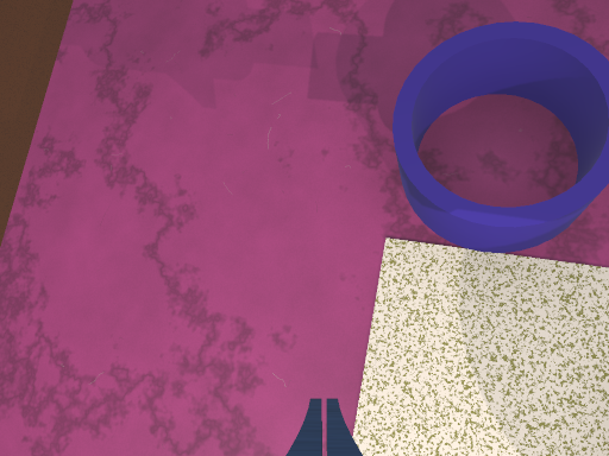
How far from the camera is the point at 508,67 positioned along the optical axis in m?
0.240

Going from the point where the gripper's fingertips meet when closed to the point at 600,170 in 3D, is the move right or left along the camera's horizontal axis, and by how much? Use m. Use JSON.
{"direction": "right", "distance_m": 0.109}

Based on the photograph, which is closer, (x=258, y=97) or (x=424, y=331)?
(x=424, y=331)

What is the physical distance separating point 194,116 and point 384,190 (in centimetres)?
12.5

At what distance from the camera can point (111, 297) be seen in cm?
29.2

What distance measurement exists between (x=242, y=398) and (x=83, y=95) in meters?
0.220

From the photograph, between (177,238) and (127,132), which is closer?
(177,238)

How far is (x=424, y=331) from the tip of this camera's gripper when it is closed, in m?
0.128

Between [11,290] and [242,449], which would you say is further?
[11,290]

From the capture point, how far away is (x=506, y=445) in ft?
0.732

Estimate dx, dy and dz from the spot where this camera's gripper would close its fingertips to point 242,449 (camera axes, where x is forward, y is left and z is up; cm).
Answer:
(12.5, 3.6, -6.2)

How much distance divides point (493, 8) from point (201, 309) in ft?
0.746

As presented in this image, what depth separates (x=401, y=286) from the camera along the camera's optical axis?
0.252 meters

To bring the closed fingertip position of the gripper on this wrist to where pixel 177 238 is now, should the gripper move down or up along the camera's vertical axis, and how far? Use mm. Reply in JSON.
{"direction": "up", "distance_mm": 42}

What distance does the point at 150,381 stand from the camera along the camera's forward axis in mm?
273

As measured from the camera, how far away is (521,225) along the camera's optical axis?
0.199 m

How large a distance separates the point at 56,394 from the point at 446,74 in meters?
0.265

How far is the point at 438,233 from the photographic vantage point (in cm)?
25.0

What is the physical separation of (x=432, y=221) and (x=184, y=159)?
0.150 meters

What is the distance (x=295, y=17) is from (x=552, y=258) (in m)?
0.199

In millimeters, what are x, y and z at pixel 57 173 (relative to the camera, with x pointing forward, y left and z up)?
(324, 156, 34)

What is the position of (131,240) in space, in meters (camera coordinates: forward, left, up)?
(0.298, 0.101, -0.007)

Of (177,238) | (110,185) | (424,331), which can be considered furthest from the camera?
(110,185)

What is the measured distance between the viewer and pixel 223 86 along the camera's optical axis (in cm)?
31.0

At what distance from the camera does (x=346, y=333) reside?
0.254m

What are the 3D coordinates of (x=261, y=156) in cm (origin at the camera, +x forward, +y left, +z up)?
(29.2, 2.5, 4.1)

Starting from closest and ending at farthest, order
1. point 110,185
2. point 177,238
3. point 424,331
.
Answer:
point 424,331, point 177,238, point 110,185
